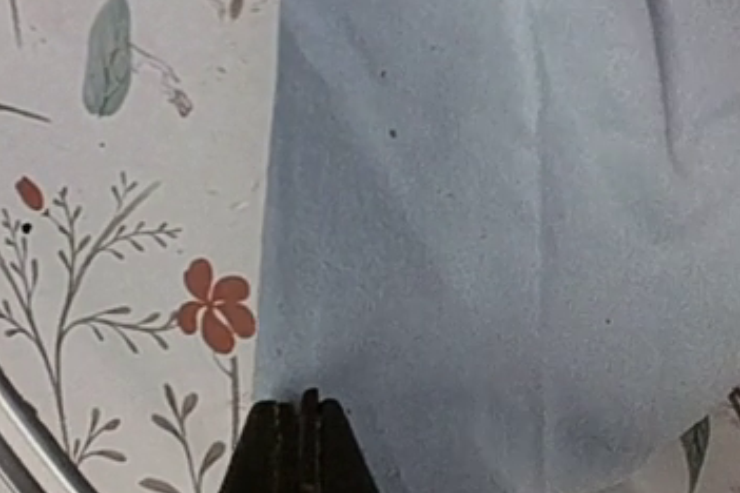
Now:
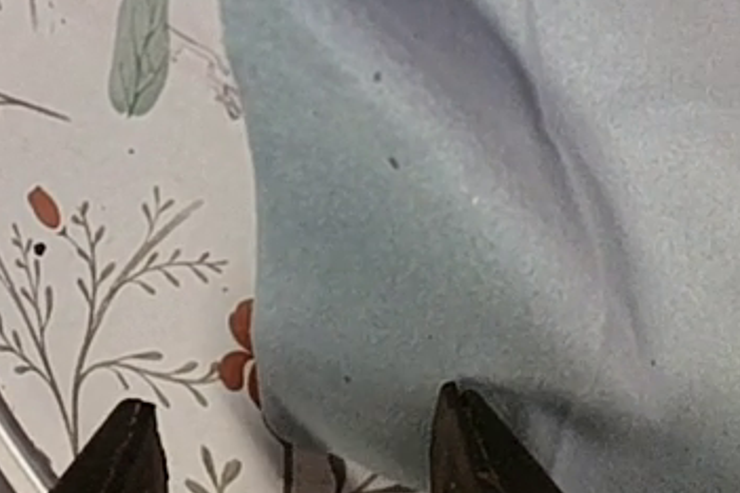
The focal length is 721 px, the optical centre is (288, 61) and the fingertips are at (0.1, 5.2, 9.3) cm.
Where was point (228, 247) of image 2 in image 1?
[181, 217]
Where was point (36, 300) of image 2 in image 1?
[24, 271]
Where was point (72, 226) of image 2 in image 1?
[54, 207]
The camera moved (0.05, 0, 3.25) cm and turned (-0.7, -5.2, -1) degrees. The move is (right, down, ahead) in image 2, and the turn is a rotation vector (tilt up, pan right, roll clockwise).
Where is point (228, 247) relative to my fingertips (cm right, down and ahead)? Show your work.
In image 1: (181, 217)
Lens distortion: small
Without the rotation = (181, 217) rotated by (0.7, 5.2, 1) degrees = (245, 205)
Disparity in y = 205 - 247 = -42 px
Pixels from centre = 205 - 61 = 144 px
Depth = (focal length * move down - pixels from centre * move ahead) / disparity = (721 * 0 - 144 * 3.25) / (-42) = (0 - 468) / (-42) = -468 / (-42) = 11.1 cm
Right of the camera = (x - centre x) * depth / focal length = (228 - 288) * 11.1 / 721 = -0.9 cm
Down from the camera = (y - centre y) * depth / focal length = (247 - 61) * 11.1 / 721 = 2.9 cm
From the fingertips = (right, down, depth) - fingertips = (-0.9, 2.9, 11.1) - (0.1, 5.2, 9.3) = (-1.0, -2.3, 1.8) cm
Would closing now pinch that exact spot? no
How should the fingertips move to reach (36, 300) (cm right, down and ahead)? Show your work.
In image 1: (24, 271)
Lens distortion: large, but it has little effect on this depth
Without the rotation = (24, 271) rotated by (0.7, 5.2, 1) degrees = (93, 252)
Disparity in x = 93 - 36 = 57 px
Pixels from centre = 93 - 288 = -195 px
Depth = (focal length * move right - pixels from centre * move ahead) / disparity = (721 * 0.05 - (-195) * 3.25) / 57 = (36.05 - (-633.75)) / 57 = 669.8 / 57 = 11.8 cm
Right of the camera ≈ -4.5 cm
Down from the camera ≈ 4.2 cm
From the fingertips = (right, down, depth) - fingertips = (-4.5, 4.2, 11.8) - (0.1, 5.2, 9.3) = (-4.6, -1.0, 2.5) cm
Would closing now pinch that exact spot? no
